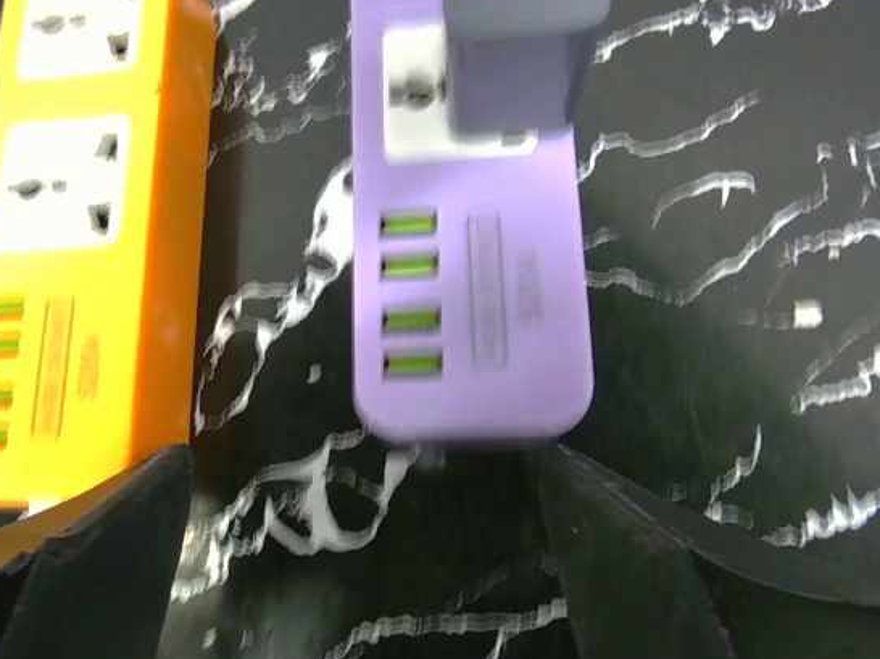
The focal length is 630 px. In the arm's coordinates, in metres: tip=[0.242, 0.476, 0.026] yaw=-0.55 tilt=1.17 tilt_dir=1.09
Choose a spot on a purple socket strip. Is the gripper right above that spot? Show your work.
Purple socket strip: at (477, 292)
Spot straight below the gripper: (369, 468)
Error right in the image ≈ 0.028 m
Error up in the image ≈ 0.031 m
Image right, in the arm's axes = (cos(yaw), sin(yaw)) = (cos(-0.55), sin(-0.55)) = (0.853, -0.523)
Image up, in the arm's axes = (-sin(yaw), cos(yaw)) = (0.523, 0.853)
Move = error right × image right + error up × image up = 0.028 × (0.853, -0.523) + 0.031 × (0.523, 0.853) = (0.040, 0.012) m
Goal = tip + move = (0.242, 0.476) + (0.040, 0.012) = (0.282, 0.488) m
Distance to move = √(0.040² + 0.012²) = 0.042 m
Lined up (within 0.02 m)? 0.042 ≥ 0.02, so no
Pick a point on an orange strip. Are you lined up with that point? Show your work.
Orange strip: at (66, 227)
Spot straight below the gripper: (369, 468)
Error right in the image ≈ -0.070 m
Error up in the image ≈ 0.055 m
Image right, in the arm's axes = (cos(yaw), sin(yaw)) = (cos(-0.55), sin(-0.55)) = (0.853, -0.523)
Image up, in the arm's axes = (-sin(yaw), cos(yaw)) = (0.523, 0.853)
Move = error right × image right + error up × image up = -0.070 × (0.853, -0.523) + 0.055 × (0.523, 0.853) = (-0.031, 0.084) m
Goal = tip + move = (0.242, 0.476) + (-0.031, 0.084) = (0.211, 0.560) m
Distance to move = √((-0.031)² + 0.084²) = 0.090 m
Lined up (within 0.02 m)? 0.090 ≥ 0.02, so no
